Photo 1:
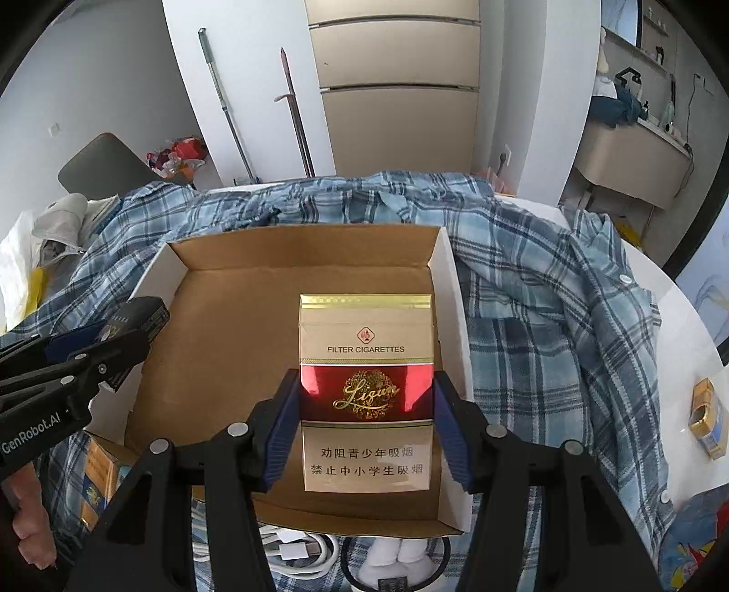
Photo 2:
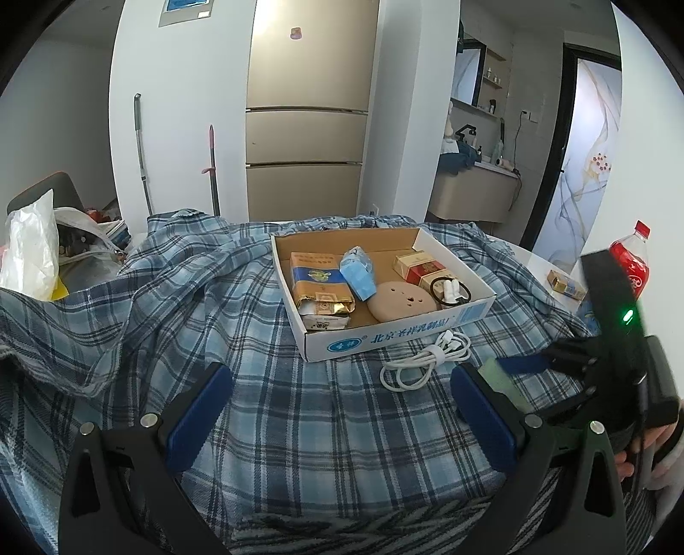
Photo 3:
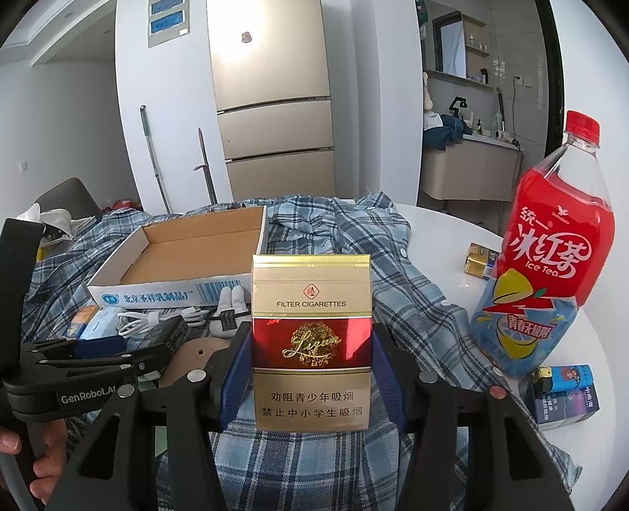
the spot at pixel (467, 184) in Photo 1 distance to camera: 0.282 m
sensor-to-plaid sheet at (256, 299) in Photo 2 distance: 0.293 m
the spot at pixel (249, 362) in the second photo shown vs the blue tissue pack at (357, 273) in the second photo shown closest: the spot at pixel (249, 362) in the second photo shown
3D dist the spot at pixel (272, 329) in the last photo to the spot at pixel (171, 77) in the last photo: 1.881 m
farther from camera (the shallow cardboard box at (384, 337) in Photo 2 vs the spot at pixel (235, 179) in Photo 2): the spot at pixel (235, 179) in Photo 2
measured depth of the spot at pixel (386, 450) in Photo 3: 0.115 m
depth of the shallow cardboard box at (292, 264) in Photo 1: 0.224 m
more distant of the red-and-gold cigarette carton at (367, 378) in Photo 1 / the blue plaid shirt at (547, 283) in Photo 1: the blue plaid shirt
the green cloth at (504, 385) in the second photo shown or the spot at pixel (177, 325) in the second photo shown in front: the green cloth at (504, 385) in the second photo shown
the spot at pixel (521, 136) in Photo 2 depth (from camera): 1.494 m
